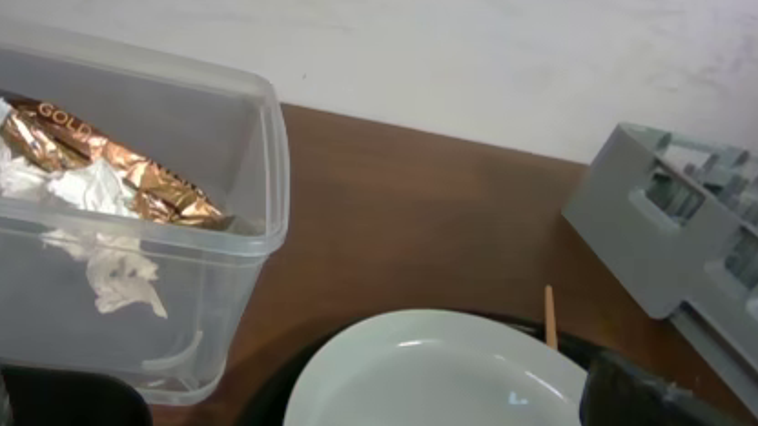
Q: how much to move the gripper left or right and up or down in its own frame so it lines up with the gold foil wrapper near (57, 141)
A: To center the gold foil wrapper near (57, 141) on the tool axis, the gripper moves 14.5 cm left and 6.2 cm down.
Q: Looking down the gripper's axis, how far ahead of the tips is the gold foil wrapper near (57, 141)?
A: Something like 25.5 cm.
